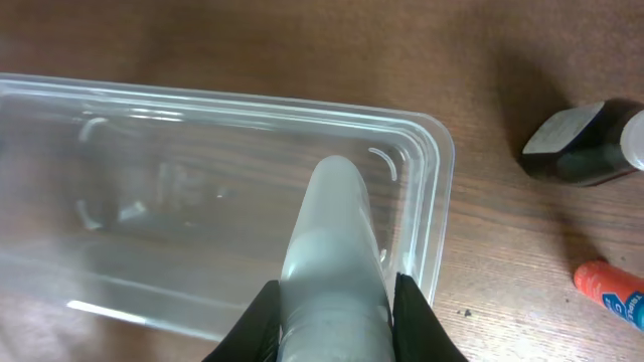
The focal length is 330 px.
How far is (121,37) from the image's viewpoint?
0.937 feet

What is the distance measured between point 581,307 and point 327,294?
0.835 feet

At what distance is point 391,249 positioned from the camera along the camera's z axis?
0.26 metres

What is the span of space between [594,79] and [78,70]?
0.42 metres

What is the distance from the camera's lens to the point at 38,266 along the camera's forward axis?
31.8 cm

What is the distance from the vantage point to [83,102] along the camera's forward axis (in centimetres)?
29.6

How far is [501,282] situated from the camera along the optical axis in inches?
9.64

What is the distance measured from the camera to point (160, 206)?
290 mm

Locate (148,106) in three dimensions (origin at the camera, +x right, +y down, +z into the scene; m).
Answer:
(-0.150, -0.065, 0.285)

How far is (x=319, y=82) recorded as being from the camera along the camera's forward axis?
258 mm

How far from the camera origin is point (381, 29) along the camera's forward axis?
9.74 inches

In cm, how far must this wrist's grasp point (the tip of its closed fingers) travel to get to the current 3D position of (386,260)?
17.4

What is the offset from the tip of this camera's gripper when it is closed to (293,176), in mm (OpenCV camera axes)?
(-21, -38, 172)

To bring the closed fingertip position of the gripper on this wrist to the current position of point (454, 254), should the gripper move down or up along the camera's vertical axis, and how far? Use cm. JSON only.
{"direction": "down", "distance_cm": 2.3}

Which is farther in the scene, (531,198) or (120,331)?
(120,331)

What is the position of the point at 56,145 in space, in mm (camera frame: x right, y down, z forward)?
(-247, -33, 304)

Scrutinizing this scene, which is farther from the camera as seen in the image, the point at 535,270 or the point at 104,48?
the point at 104,48

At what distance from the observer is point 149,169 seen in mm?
289

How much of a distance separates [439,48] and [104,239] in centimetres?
33.4

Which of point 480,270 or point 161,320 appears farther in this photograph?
point 161,320

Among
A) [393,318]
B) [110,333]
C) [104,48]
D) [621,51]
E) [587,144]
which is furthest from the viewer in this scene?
[110,333]

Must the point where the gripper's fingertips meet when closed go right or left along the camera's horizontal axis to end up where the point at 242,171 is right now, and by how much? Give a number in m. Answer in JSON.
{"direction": "left", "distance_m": 0.064}

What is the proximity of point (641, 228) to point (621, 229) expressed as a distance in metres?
0.01

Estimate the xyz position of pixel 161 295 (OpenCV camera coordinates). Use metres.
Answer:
(-0.144, 0.105, 0.296)

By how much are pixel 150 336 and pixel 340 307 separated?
11.82 inches

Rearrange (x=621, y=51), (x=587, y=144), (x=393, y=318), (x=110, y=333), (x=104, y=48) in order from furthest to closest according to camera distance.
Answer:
(x=110, y=333) → (x=104, y=48) → (x=621, y=51) → (x=587, y=144) → (x=393, y=318)
